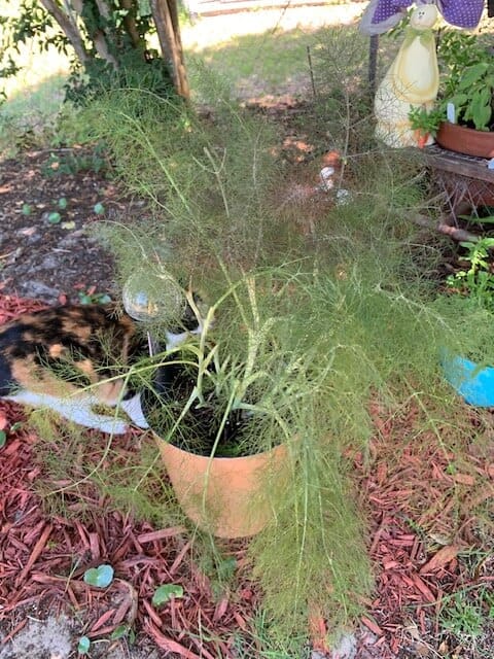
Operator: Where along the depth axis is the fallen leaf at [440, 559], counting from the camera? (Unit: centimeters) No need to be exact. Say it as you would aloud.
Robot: one hundred fifty-five centimetres
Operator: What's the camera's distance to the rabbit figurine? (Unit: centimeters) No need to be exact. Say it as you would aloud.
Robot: one hundred ninety-five centimetres
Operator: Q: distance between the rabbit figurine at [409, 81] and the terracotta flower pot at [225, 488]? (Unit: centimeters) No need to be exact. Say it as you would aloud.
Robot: one hundred one centimetres
